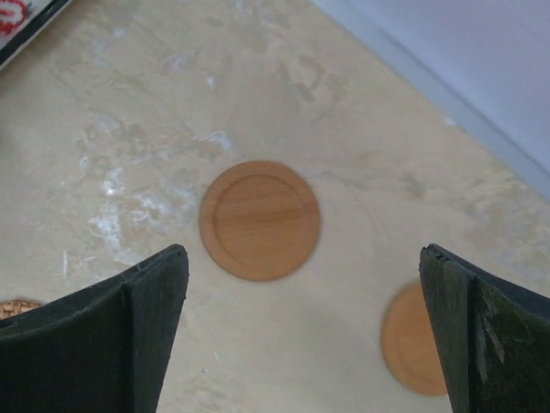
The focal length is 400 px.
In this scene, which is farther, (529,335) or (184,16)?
(184,16)

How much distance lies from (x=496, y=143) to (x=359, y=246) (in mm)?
161

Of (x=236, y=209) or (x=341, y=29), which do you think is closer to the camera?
(x=236, y=209)

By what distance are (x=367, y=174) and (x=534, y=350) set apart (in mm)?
255

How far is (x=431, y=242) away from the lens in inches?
12.56

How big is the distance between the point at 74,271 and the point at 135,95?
134 mm

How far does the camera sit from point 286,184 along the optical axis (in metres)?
0.304

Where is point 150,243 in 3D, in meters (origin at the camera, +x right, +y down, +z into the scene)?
(-0.089, 0.027, 0.293)

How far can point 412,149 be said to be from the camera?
0.326 meters

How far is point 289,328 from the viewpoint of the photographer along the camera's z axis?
11.75 inches

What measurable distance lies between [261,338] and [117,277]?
20.1cm

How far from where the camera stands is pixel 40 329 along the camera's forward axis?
75mm

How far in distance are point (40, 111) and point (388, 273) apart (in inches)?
11.22

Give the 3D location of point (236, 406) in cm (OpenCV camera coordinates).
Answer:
(-2.8, 14.5, 28.8)

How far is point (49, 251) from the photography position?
285 millimetres

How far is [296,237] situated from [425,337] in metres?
0.132

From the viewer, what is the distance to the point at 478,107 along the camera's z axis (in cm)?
34.0

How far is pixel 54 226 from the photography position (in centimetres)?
28.7

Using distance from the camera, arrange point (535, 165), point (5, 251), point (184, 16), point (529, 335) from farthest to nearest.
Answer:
point (535, 165)
point (184, 16)
point (5, 251)
point (529, 335)

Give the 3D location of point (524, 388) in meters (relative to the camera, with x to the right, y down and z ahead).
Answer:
(0.050, 0.036, 0.074)

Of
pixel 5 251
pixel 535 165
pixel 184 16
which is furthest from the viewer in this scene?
pixel 535 165

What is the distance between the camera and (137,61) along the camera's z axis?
0.306m

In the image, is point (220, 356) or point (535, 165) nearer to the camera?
point (220, 356)
